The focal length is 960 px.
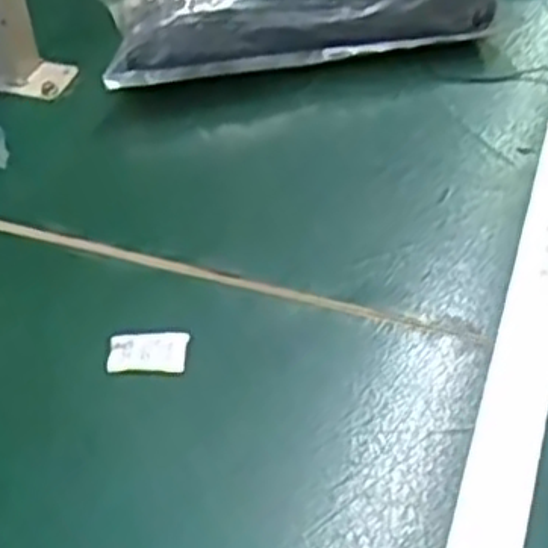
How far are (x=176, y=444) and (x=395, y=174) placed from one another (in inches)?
8.98

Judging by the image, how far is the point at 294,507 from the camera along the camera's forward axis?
1.447 feet

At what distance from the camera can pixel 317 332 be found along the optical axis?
510 mm

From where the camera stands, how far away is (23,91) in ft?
2.22

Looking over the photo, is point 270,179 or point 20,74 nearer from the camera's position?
point 270,179

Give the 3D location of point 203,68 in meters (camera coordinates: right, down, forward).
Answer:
(-0.046, -0.136, 0.646)

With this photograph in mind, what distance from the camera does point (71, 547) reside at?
17.04 inches

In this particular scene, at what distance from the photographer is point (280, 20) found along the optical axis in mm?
648

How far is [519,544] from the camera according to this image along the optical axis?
419 millimetres

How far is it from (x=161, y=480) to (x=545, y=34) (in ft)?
1.45

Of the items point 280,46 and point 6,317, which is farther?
point 280,46

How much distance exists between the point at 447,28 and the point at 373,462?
1.121 ft

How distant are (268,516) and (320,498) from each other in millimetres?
25

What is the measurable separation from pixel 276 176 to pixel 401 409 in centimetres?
19.8

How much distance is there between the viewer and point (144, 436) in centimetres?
47.4

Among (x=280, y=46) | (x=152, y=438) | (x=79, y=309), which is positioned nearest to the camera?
(x=152, y=438)

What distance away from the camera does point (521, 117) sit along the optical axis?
0.61 meters

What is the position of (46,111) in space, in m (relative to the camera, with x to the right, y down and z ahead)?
(-0.153, -0.109, 0.658)

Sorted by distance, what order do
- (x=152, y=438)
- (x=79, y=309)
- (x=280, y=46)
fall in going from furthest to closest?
(x=280, y=46) > (x=79, y=309) > (x=152, y=438)

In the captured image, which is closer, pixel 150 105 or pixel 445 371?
pixel 445 371

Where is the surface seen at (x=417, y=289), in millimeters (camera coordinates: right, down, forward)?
(78, 9, 526)

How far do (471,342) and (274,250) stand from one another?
0.429ft

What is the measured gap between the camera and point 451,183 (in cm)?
58.2
